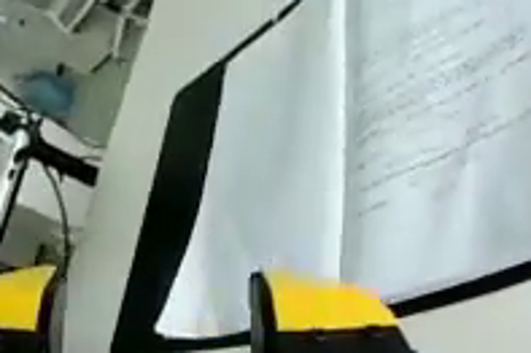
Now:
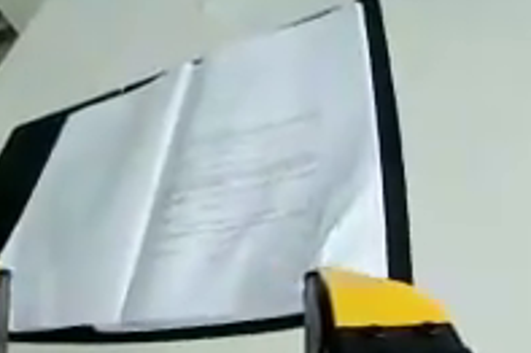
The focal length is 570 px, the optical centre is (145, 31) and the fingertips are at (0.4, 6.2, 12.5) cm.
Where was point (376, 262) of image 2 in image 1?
out of view
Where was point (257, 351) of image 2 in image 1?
[522, 306]
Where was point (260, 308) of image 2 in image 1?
[511, 251]
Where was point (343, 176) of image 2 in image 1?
out of view
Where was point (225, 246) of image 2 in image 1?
[447, 178]
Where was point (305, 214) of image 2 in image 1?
out of view
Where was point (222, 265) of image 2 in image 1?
[449, 205]
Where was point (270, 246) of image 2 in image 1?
[504, 165]
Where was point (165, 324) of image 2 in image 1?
[396, 296]
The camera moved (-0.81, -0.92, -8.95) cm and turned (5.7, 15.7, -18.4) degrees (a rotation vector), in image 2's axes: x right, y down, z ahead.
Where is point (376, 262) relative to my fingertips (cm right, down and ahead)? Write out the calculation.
Match in image 1: out of view, so can't triangulate
Estimated depth ≈ 28.5 cm
Right of the camera ≈ 13.1 cm
Down from the camera ≈ 13.1 cm
From the fingertips = (right, down, depth) - fingertips = (13.1, 13.1, 28.5) - (0.4, 6.2, 12.5) = (12.7, 6.9, 16.0) cm
If I closed now, would that point be between the fingertips? no
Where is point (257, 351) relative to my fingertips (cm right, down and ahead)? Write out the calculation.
Match in image 1: (522, 306)
Lens distortion: too large to triangulate
Estimated depth ≈ 29.2 cm
Right of the camera ≈ 6.6 cm
Down from the camera ≈ 18.9 cm
From the fingertips = (right, down, depth) - fingertips = (6.6, 18.9, 29.2) - (0.4, 6.2, 12.5) = (6.2, 12.7, 16.7) cm
If I closed now, would that point be between the fingertips? no
